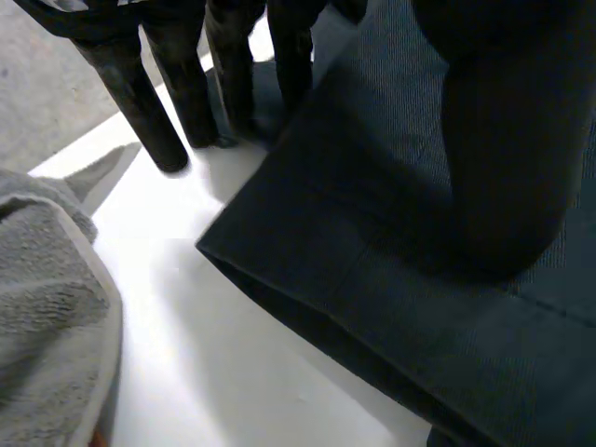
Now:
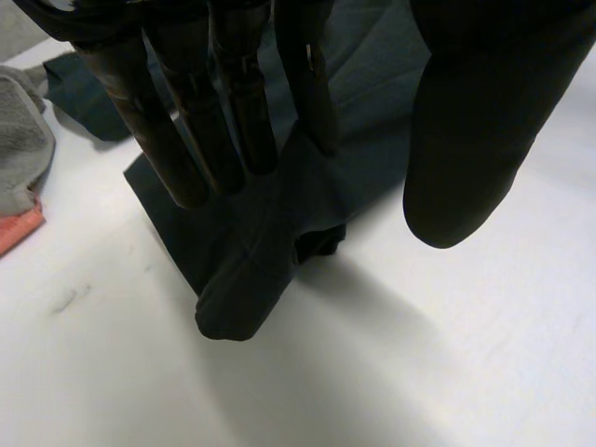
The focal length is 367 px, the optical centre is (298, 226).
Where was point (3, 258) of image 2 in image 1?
out of view
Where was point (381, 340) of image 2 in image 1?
out of view
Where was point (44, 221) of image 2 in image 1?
out of view
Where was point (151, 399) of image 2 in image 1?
out of view
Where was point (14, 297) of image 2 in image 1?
out of view
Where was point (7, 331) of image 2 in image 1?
out of view
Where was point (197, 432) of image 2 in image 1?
out of view
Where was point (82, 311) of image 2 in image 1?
out of view
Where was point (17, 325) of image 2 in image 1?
out of view
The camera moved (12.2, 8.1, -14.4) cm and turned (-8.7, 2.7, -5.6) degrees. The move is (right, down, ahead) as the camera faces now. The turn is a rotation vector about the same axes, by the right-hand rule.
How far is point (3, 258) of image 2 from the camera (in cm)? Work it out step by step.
In image 1: out of view, so can't triangulate
Estimated depth ~ 25.3 cm
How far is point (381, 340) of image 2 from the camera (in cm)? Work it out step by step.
In image 1: out of view, so can't triangulate
Estimated depth ~ 16.3 cm
